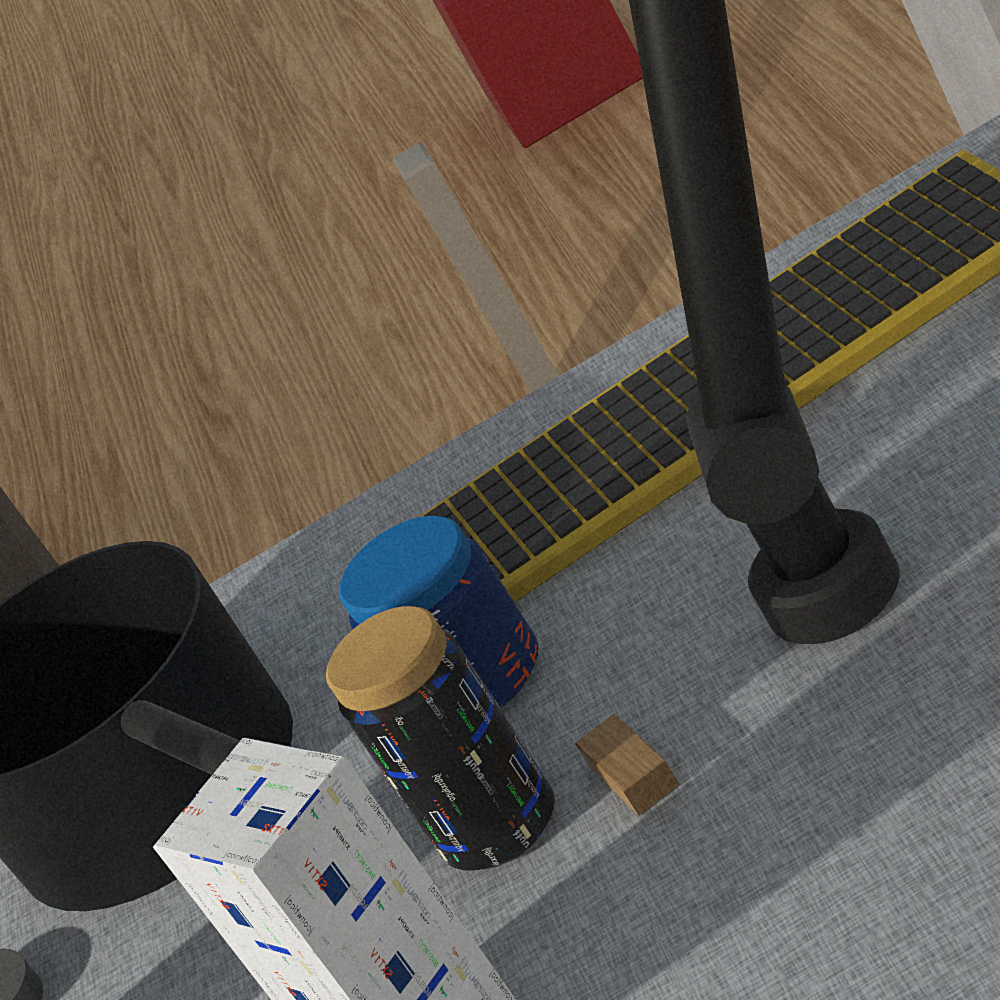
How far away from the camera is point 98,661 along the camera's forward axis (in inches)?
68.39

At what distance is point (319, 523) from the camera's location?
6.002ft

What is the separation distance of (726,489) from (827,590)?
0.085 meters

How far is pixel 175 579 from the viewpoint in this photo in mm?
1682

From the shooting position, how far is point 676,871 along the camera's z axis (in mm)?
1393

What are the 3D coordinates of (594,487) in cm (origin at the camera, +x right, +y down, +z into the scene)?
(5.8, -0.8, 167.7)

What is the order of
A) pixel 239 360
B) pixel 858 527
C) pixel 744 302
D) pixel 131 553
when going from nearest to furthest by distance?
pixel 744 302
pixel 858 527
pixel 131 553
pixel 239 360

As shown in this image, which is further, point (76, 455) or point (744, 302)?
point (76, 455)

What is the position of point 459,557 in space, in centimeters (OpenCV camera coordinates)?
(-2.3, 3.2, 153.5)

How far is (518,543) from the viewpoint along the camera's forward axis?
166.9cm

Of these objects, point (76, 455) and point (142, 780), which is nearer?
point (142, 780)

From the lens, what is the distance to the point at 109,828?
1.567 m

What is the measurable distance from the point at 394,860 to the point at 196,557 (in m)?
2.052

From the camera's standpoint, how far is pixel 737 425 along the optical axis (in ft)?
4.627

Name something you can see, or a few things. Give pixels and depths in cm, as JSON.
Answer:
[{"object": "pot", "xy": [121, 768], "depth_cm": 155.0}, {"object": "block", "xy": [627, 764], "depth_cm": 144.4}]

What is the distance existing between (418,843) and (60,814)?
210 mm

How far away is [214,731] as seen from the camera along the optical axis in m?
1.442

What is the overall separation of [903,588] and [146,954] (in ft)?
1.552
